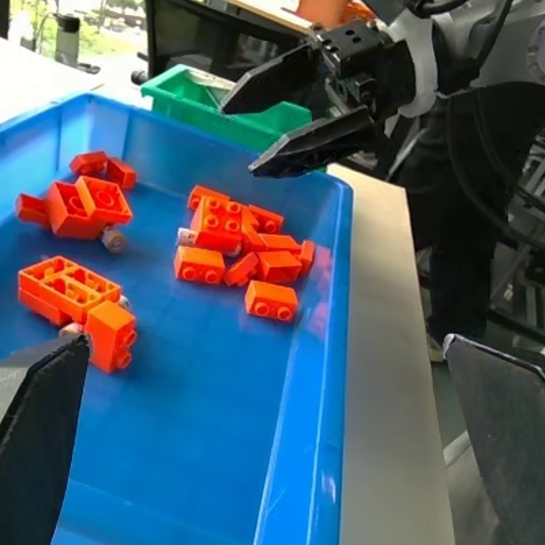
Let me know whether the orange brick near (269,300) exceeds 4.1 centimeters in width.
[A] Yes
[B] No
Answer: [B] No
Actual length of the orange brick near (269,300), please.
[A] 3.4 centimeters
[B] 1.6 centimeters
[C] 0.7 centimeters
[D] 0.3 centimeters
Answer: [A] 3.4 centimeters
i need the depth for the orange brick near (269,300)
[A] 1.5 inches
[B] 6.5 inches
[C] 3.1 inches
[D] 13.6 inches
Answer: [D] 13.6 inches
